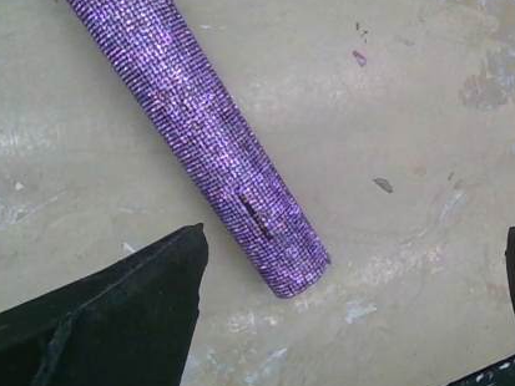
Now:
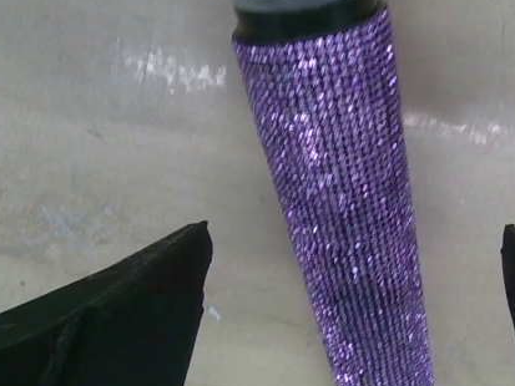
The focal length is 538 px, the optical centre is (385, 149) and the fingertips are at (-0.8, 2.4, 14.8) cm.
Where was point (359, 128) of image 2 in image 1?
[158, 24]
